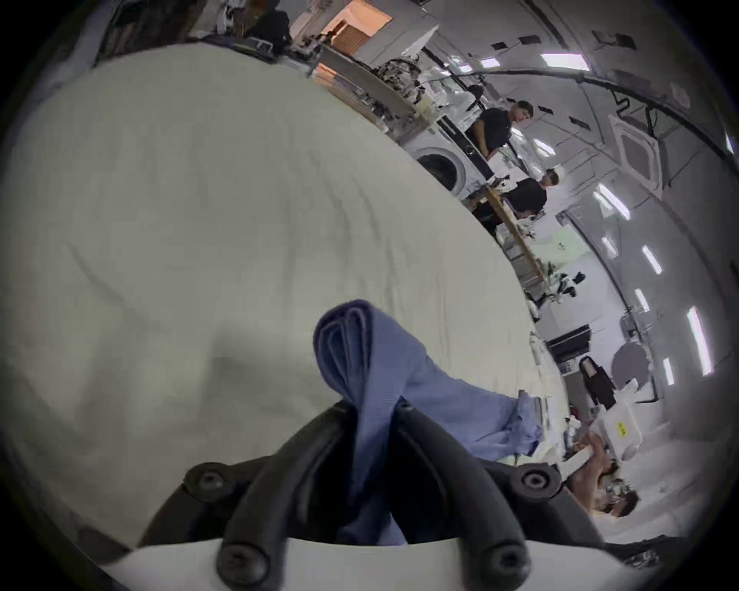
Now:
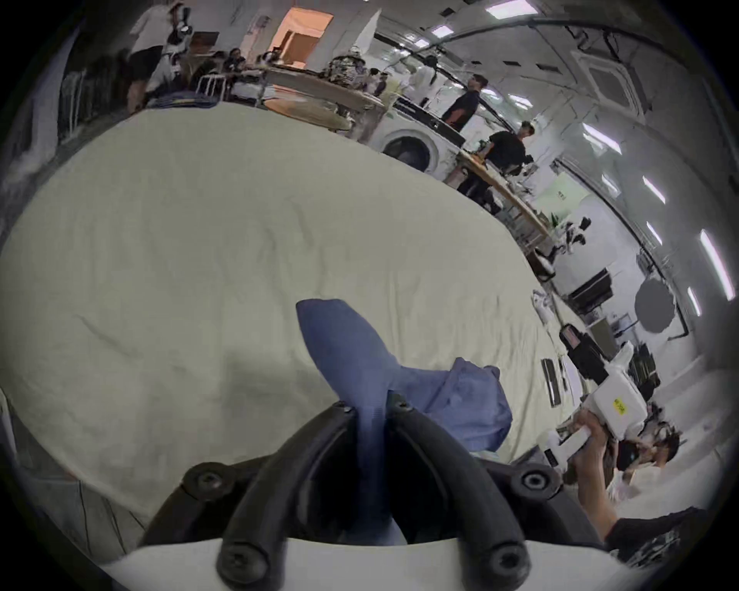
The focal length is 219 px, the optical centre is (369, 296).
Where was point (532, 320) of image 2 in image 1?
[528, 358]
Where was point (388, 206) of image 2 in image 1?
[431, 221]
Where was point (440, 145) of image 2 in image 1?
[469, 171]
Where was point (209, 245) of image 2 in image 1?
[267, 205]
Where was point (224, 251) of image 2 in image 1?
[285, 219]
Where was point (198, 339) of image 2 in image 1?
[243, 325]
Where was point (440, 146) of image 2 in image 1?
[469, 173]
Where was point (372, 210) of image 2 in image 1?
[420, 221]
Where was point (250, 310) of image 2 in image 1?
[313, 300]
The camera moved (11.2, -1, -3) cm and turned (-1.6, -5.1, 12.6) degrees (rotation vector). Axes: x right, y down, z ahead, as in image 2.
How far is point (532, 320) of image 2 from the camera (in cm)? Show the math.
Match in image 1: (528, 358)
Lens distortion: too large to triangulate
Depth ≈ 65.5 cm
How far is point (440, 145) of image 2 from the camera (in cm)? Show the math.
Match in image 1: (469, 171)
Lens distortion: too large to triangulate
Depth ≈ 123.4 cm
